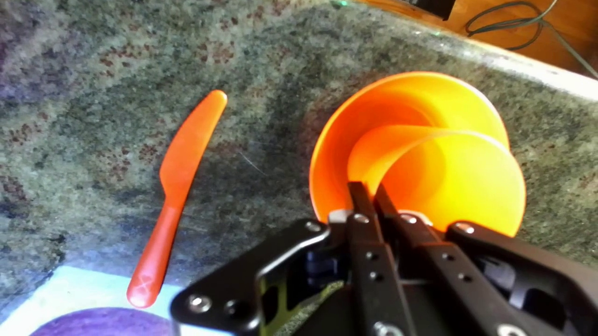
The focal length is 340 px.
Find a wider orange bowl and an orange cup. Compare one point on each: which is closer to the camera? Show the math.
Wider orange bowl: at (333, 154), depth ≈ 22.9 cm
Orange cup: at (467, 182), depth ≈ 20.5 cm
Comparison: 20.5 < 22.9
Closer: orange cup
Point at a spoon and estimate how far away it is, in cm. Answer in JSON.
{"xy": [180, 186], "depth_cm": 23.7}
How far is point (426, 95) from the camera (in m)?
0.21
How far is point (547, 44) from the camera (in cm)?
110.0
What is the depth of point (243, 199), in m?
0.25
